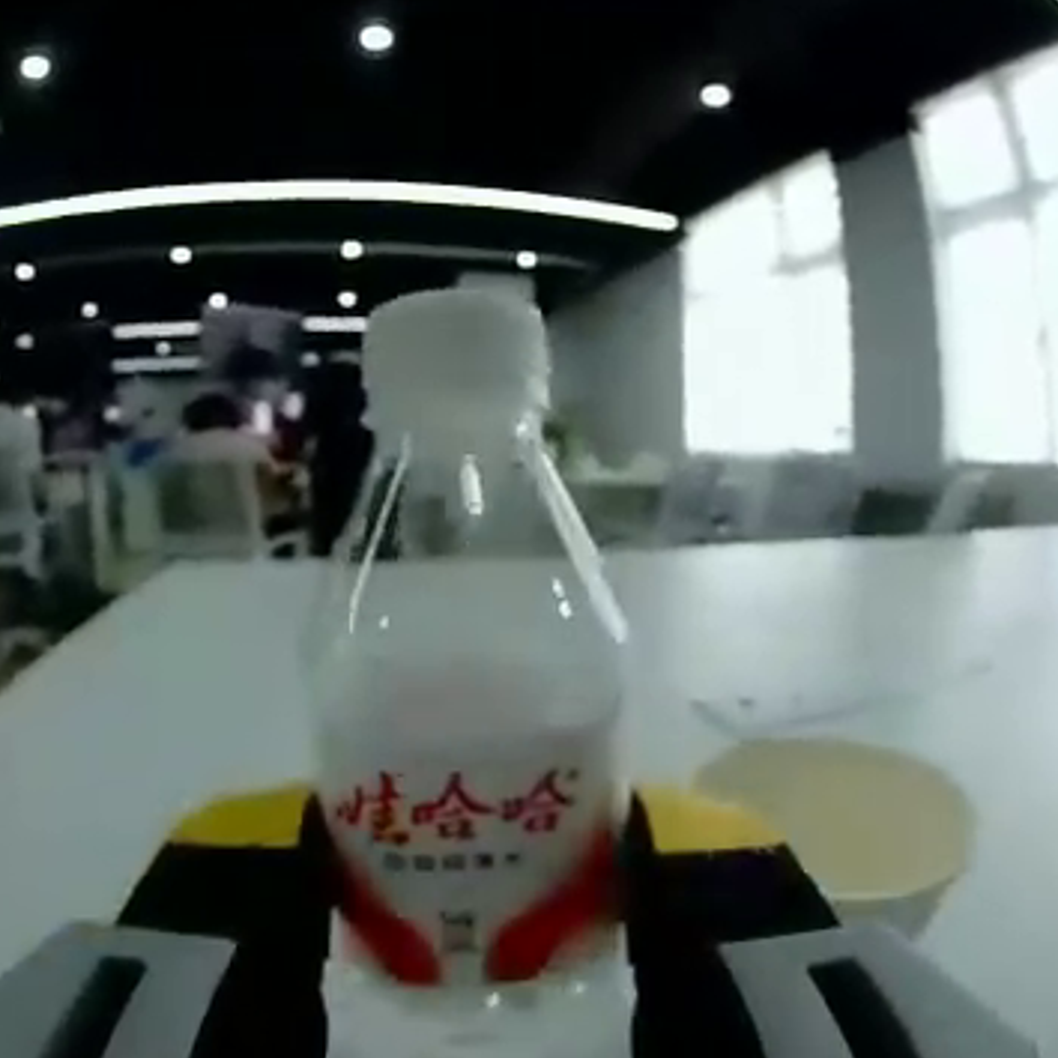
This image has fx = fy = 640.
The small bottle at (x=467, y=626) has a width of 1.8 inches.
